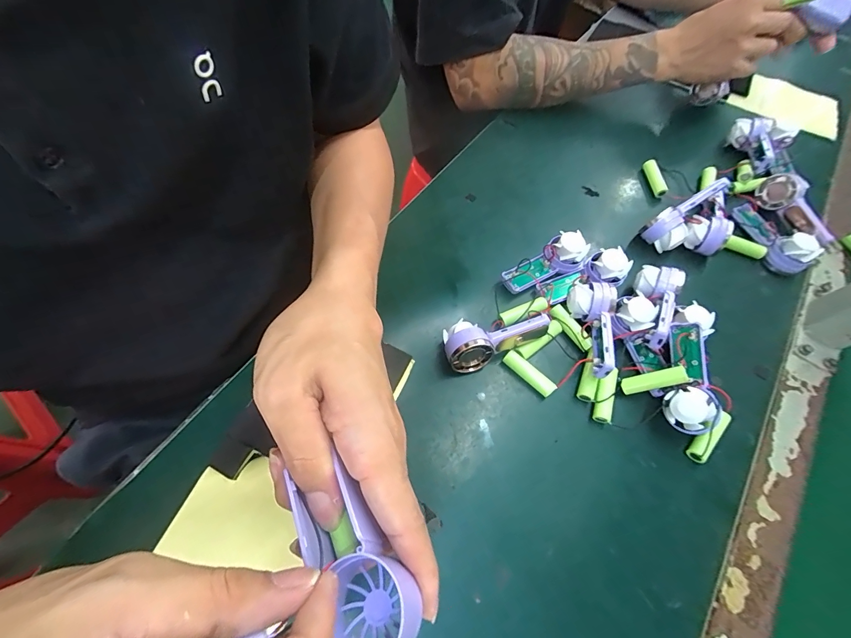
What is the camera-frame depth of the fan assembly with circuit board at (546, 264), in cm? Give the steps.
Edges: (509, 292), (585, 239)
Physical size across the line of sight ≈ 9.3 cm
Size in the image = √((585 − 509)² + (292 − 239)²) = 93 px
Focal length ≈ 370 px
Depth = focal length × physical size ÷ size in the image = 370 × 9.3 ÷ 93 = 37.0 cm
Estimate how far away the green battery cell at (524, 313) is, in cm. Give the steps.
Edges: (500, 320), (548, 301)
Physical size across the line of sight ≈ 4.9 cm
Size in the image = √((548 − 500)² + (320 − 301)²) = 52 px
Depth = focal length × physical size ÷ size in the image = 370 × 4.9 ÷ 52 = 34.9 cm
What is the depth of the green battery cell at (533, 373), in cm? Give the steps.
Edges: (505, 354), (552, 393)
Physical size across the line of sight ≈ 5.5 cm
Size in the image = √((552 − 505)² + (393 − 354)²) = 61 px
Depth = focal length × physical size ÷ size in the image = 370 × 5.5 ÷ 61 = 33.4 cm
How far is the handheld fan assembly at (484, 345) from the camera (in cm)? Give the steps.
Edges: (450, 367), (547, 315)
Physical size across the line of sight ≈ 9.9 cm
Size in the image = √((547 − 450)² + (367 − 315)²) = 110 px
Depth = focal length × physical size ÷ size in the image = 370 × 9.9 ÷ 110 = 33.3 cm
